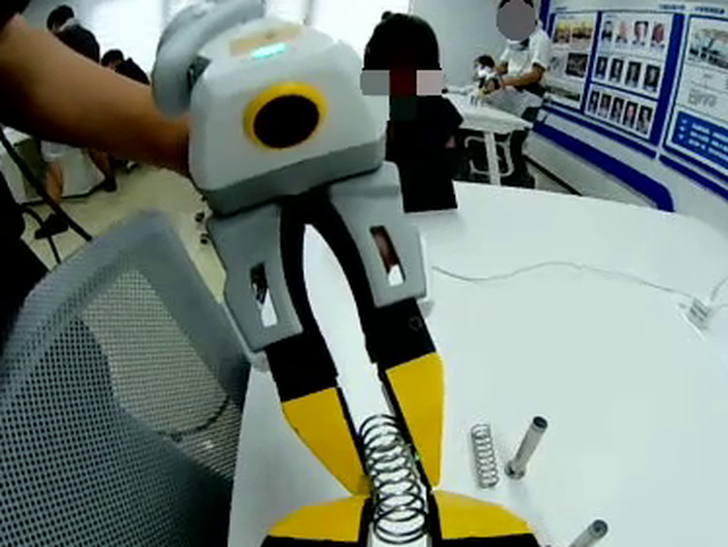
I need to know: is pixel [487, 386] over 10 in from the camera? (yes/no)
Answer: yes
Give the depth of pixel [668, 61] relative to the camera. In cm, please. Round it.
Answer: 203 cm
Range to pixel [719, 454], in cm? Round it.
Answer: 25 cm
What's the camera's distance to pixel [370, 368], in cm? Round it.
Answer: 36 cm
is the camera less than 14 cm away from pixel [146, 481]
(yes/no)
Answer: no
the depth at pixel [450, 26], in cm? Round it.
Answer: 394 cm
